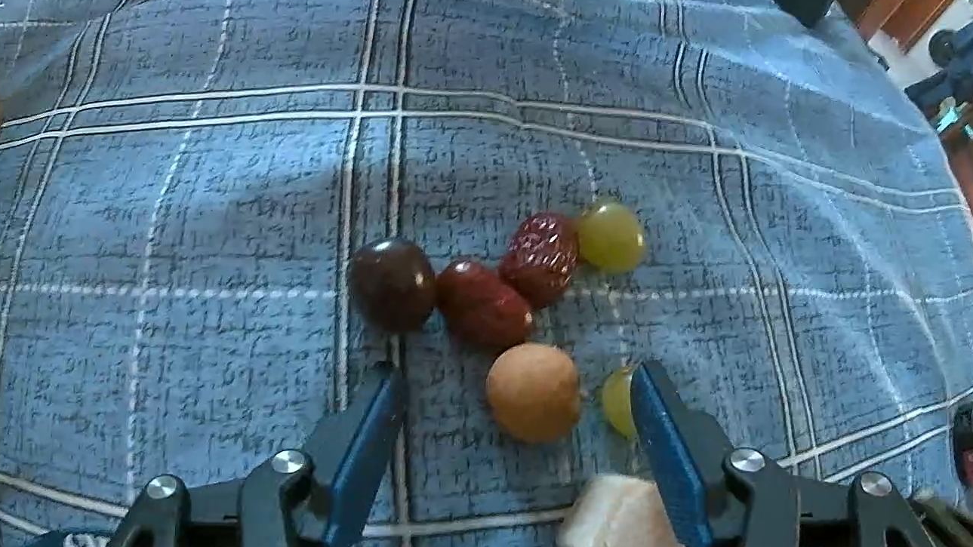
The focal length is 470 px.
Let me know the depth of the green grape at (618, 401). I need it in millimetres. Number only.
128
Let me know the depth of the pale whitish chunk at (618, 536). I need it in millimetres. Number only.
97
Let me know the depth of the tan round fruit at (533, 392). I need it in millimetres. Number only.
116
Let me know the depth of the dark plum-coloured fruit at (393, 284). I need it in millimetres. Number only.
117
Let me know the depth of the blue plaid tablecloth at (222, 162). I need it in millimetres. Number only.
137
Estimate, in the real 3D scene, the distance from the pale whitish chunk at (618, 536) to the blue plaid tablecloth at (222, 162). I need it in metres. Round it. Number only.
0.17
